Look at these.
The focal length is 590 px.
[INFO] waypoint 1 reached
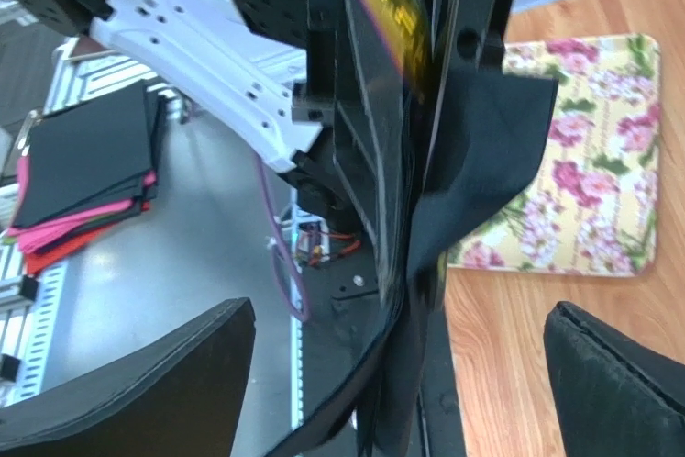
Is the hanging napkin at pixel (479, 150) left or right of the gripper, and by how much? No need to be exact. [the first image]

Right: 23 millimeters

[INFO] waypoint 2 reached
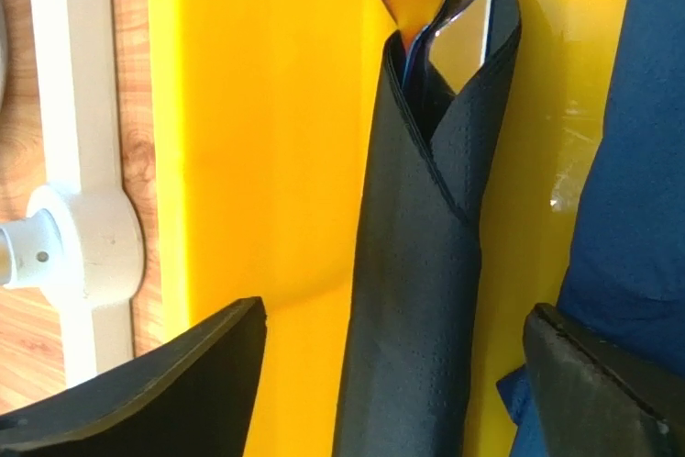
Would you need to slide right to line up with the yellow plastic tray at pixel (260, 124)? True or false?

False

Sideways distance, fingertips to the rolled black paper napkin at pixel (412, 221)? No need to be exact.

Right: 4 millimeters

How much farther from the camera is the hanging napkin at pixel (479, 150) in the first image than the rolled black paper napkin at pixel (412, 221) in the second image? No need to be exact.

22 millimeters

